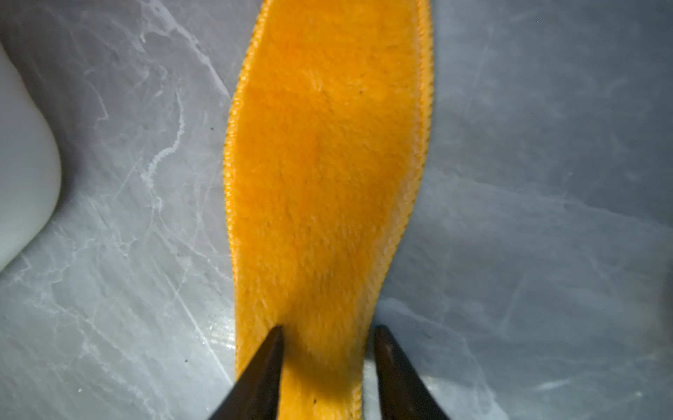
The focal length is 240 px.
Lateral shift needed to align the end effector with the orange-yellow insole near (326,147)? Give it in cm. Answer: left: 0.2 cm
How far does the hand need to go straight ahead to be even with the orange-yellow insole near (326,147)? Give it in cm. Answer: 3.1 cm
As viewed from the wrist camera, by how much is the orange-yellow insole near (326,147) above or below the gripper's line? Give it in cm. Answer: up: 6.5 cm
